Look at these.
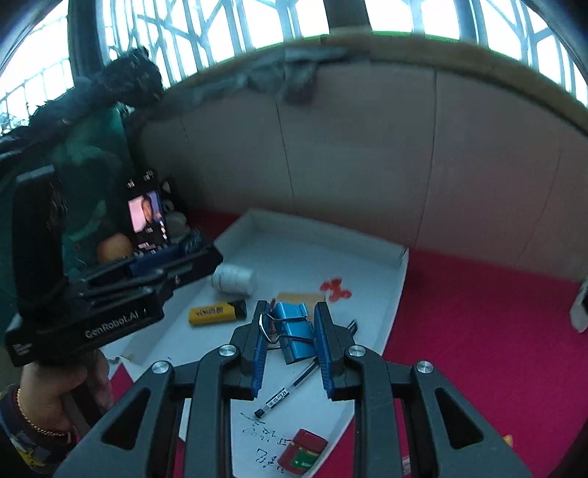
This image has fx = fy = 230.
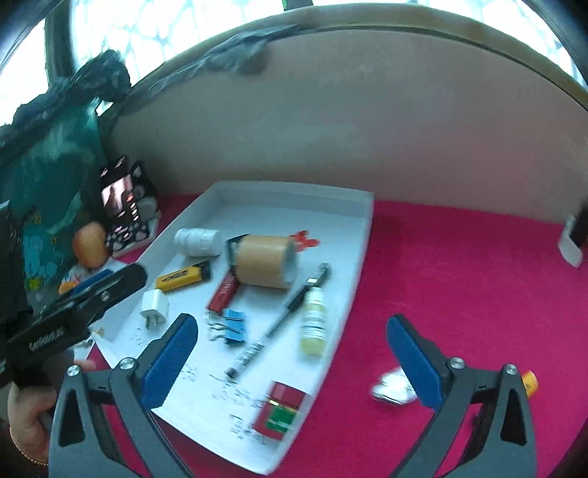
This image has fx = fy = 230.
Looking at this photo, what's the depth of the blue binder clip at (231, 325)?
About 197 mm from the camera.

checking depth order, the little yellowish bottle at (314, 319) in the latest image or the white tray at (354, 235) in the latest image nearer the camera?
The little yellowish bottle is closer to the camera.

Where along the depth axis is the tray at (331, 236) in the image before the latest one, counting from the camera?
Depth: 311 mm.

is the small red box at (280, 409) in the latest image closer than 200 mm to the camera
Yep

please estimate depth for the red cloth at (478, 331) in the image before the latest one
That's 192 mm.

